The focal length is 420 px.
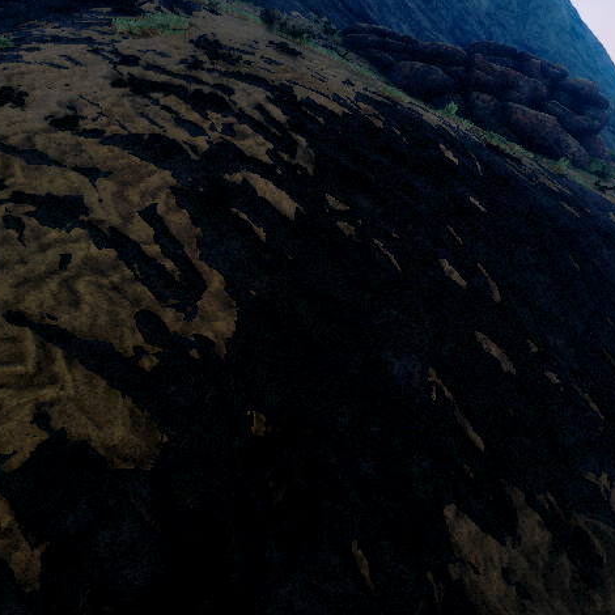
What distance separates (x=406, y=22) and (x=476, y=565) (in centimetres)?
3502

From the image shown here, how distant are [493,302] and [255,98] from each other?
464 centimetres

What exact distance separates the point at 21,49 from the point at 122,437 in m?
7.12

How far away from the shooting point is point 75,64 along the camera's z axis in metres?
6.00

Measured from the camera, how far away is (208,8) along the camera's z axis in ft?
39.6

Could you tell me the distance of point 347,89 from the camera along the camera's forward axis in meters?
8.02

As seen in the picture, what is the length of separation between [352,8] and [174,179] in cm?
2528

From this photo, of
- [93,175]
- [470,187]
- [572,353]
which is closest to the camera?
[93,175]

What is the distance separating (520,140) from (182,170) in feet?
51.3

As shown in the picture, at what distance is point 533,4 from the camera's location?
4705 centimetres

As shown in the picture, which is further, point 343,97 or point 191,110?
point 343,97

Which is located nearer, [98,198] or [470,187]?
[98,198]

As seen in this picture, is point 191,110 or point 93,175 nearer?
point 93,175

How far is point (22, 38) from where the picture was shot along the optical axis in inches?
295

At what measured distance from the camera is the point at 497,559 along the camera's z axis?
3.29 m

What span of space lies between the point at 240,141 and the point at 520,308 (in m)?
4.55

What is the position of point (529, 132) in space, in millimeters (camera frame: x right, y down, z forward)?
(8550, -6753, 15230)

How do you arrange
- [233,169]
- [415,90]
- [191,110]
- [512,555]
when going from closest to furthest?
[512,555], [233,169], [191,110], [415,90]

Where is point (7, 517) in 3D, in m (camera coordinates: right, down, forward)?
(-1.19, 0.83, 1.81)

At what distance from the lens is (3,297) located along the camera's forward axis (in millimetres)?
2616

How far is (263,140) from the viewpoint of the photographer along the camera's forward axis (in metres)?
5.49

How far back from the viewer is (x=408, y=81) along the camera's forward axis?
14550 mm

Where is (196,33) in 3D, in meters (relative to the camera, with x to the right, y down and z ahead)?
(-2.26, -5.68, 8.60)
